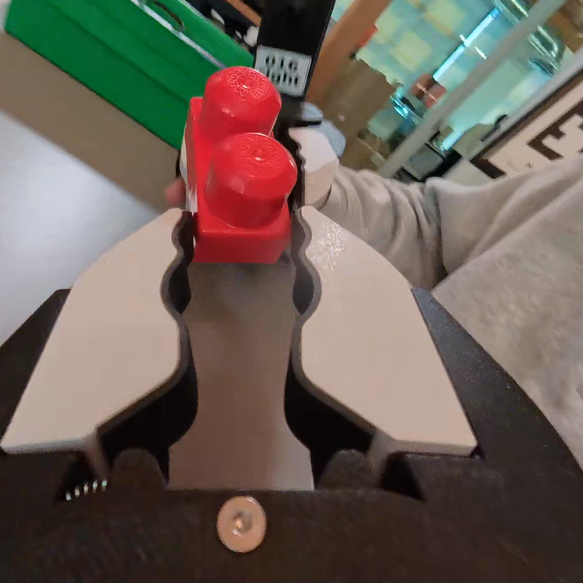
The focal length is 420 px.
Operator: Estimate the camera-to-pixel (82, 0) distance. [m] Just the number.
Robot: 0.335
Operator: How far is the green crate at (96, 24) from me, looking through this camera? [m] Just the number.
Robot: 0.348
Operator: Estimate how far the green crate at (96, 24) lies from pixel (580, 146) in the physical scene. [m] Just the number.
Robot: 0.850
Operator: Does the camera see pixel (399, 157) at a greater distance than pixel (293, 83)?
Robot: yes
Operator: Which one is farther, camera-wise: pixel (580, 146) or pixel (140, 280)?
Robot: pixel (580, 146)
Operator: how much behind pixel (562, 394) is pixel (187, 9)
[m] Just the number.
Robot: 0.192
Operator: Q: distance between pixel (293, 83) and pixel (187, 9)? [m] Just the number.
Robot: 0.340
